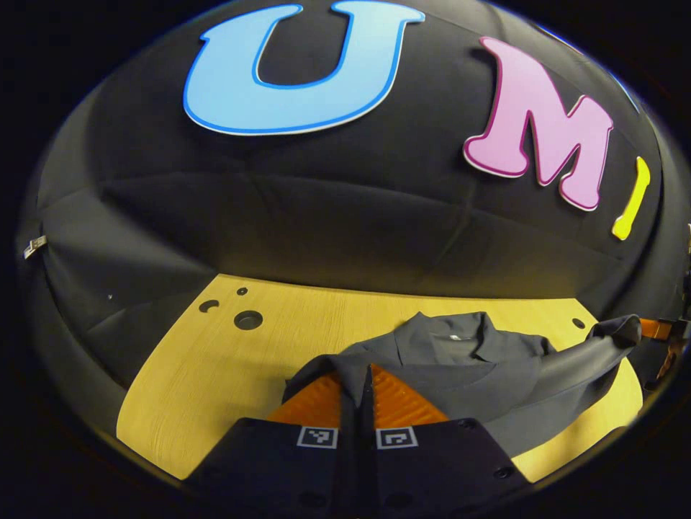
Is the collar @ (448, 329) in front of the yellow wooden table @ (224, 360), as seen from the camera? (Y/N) N
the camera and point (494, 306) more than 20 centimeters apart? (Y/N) Y
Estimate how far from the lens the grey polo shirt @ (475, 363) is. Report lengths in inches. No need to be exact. 12 inches.
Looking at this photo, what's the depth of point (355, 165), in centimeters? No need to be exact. Maybe 28 centimeters.
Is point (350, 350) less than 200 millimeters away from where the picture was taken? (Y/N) N
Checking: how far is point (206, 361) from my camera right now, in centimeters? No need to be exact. Point (206, 361) sits about 29 centimeters away.
